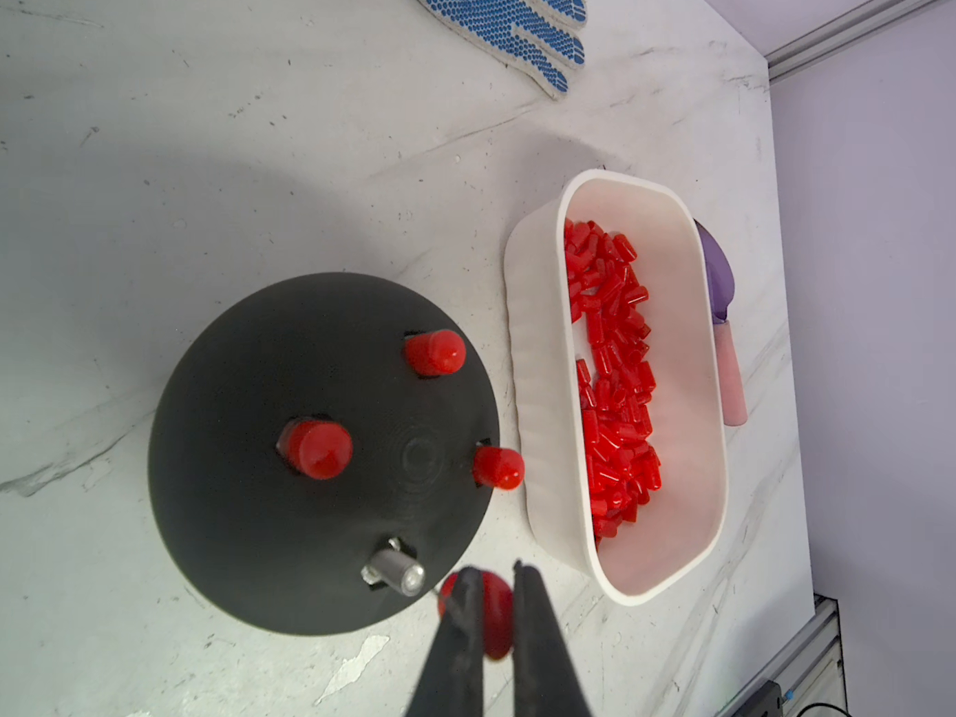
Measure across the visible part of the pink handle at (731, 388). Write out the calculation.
Physical size ≈ 10.0 cm
Edge pixels: (724, 323), (736, 426)
Apparent size = √((736 - 724)² + (426 - 323)²) = 104 px
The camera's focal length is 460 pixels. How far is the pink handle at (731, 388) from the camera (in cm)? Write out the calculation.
Depth = focal length · physical size / apparent size = 460 · 10.0 / 104 = 44.2 cm
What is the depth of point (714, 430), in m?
0.353
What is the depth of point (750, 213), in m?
0.580
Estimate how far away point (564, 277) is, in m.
0.255
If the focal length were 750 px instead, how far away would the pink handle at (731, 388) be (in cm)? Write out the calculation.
Depth = focal length · physical size / apparent size = 750 · 10.0 / 104 = 72.1 cm
